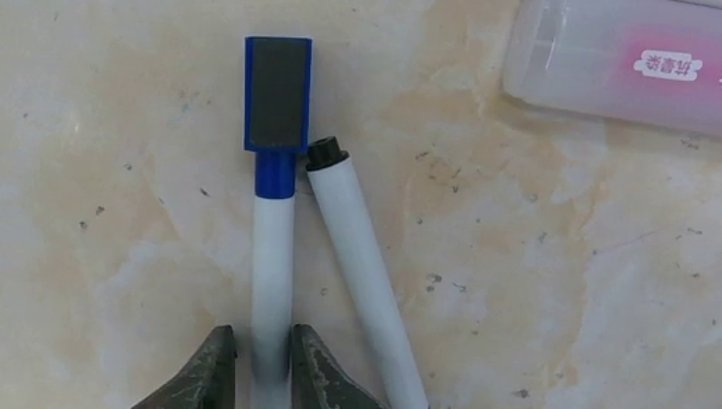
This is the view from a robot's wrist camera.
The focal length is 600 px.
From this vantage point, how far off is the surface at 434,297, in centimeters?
15.1
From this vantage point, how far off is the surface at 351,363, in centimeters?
15.3
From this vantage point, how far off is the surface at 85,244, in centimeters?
13.5
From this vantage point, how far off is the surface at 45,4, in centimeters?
12.1
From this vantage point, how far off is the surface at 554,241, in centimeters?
15.1
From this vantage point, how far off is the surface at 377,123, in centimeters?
13.7
